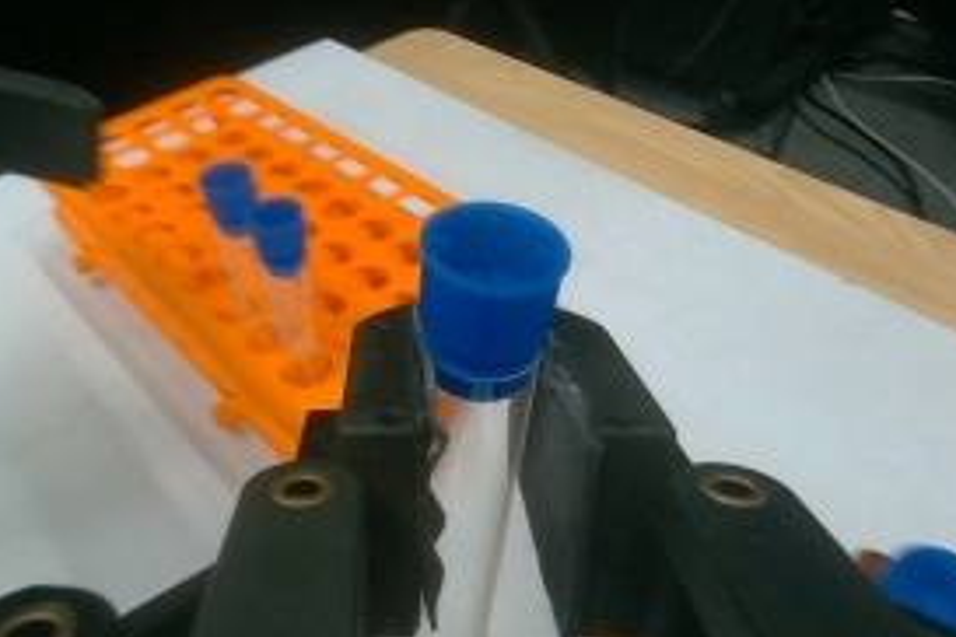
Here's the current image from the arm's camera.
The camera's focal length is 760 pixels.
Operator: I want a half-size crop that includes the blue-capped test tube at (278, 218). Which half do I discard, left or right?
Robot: right
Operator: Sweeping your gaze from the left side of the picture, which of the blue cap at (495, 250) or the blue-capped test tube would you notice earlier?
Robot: the blue-capped test tube
